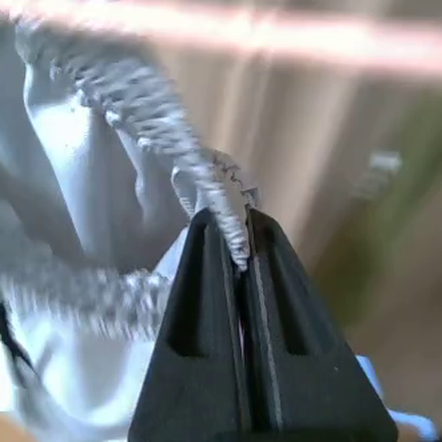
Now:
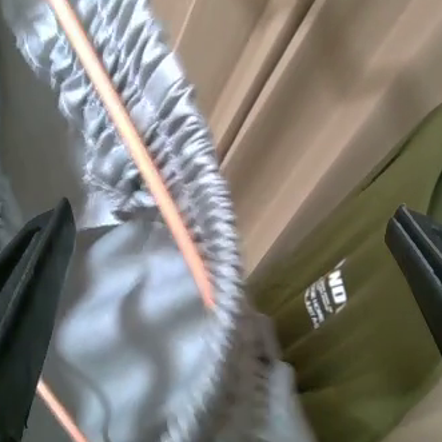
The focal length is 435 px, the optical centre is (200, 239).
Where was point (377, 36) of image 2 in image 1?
out of view
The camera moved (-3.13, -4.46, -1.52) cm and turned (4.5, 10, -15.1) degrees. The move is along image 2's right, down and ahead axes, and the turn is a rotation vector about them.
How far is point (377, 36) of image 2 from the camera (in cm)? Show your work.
Match in image 1: out of view, so can't triangulate
Estimated depth ≈ 57.3 cm
